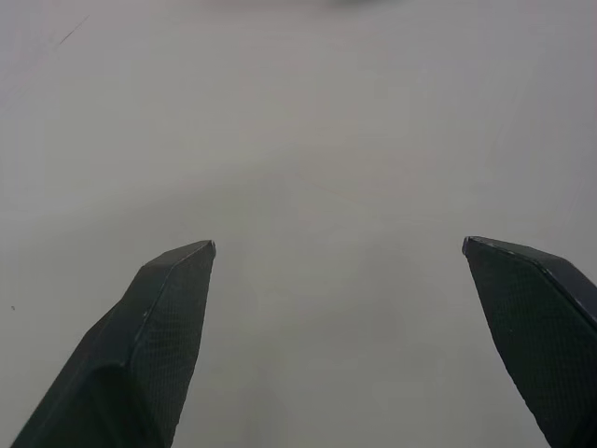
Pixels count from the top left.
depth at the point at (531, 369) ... 0.071 m
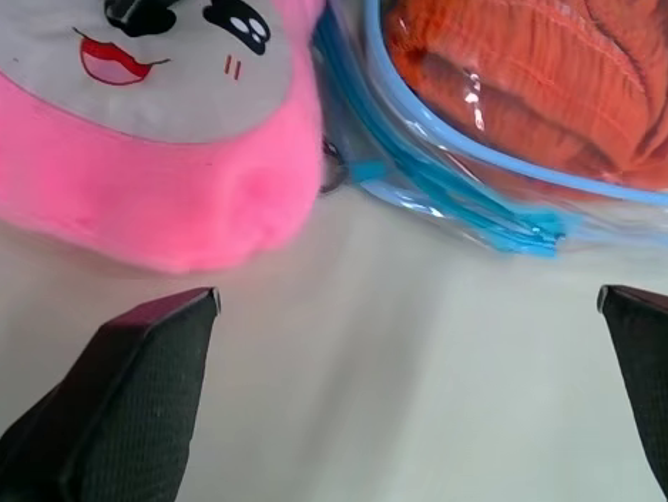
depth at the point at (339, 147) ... 0.176 m
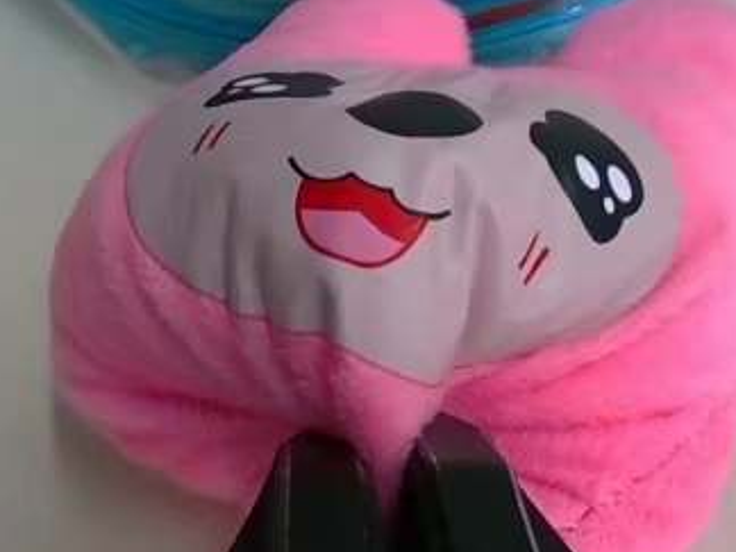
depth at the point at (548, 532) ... 0.071 m
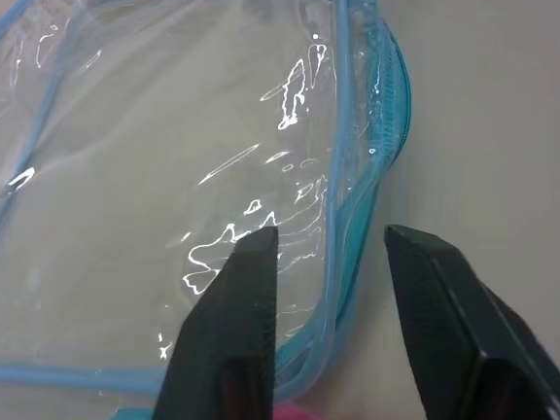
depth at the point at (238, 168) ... 0.175 m
